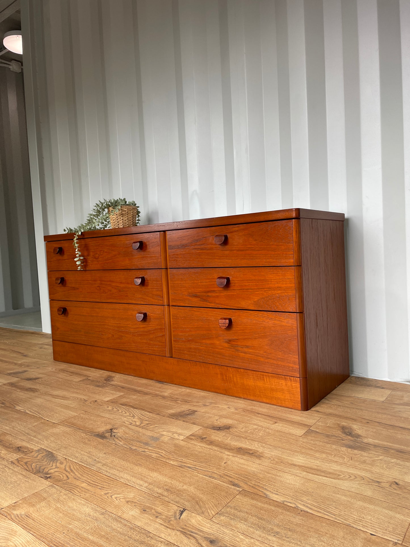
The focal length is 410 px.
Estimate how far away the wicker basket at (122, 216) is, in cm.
211.9
